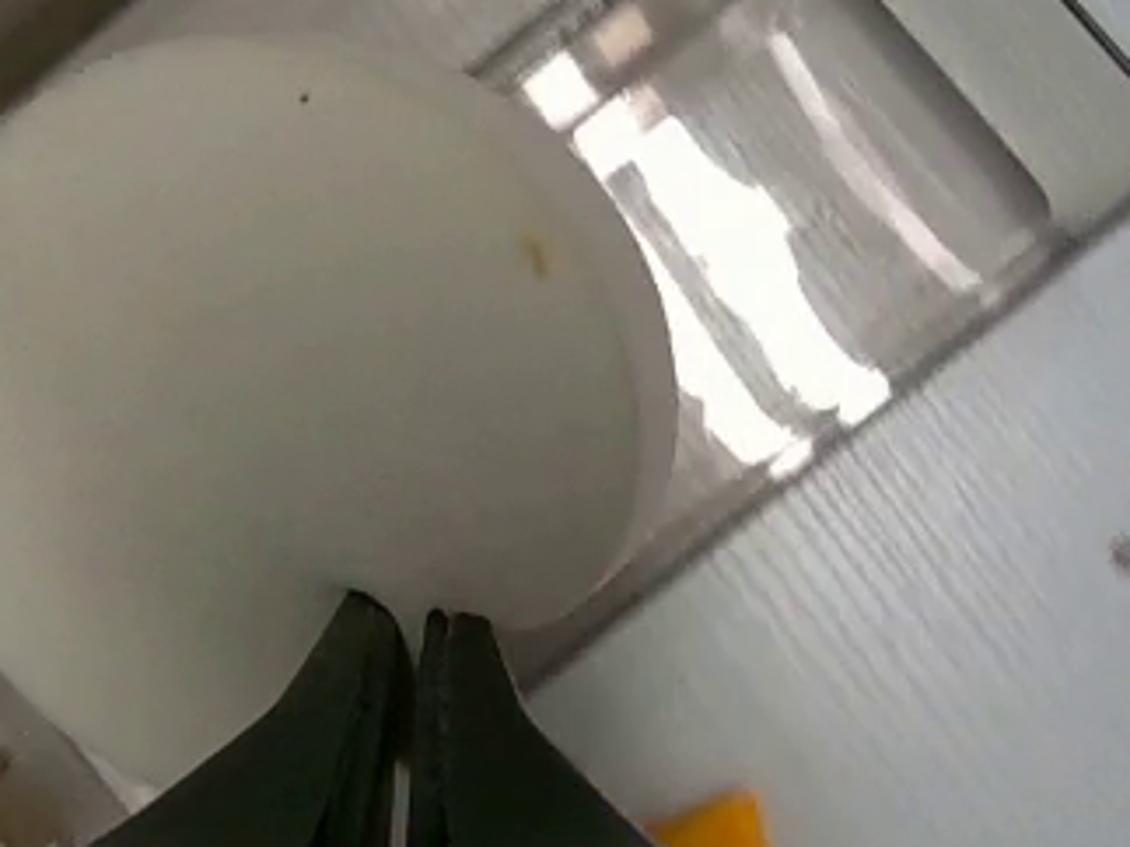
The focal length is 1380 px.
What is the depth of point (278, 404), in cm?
13.1
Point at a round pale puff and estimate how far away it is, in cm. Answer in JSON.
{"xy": [285, 330], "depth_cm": 12.9}
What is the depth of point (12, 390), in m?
0.136
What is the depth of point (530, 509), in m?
0.131
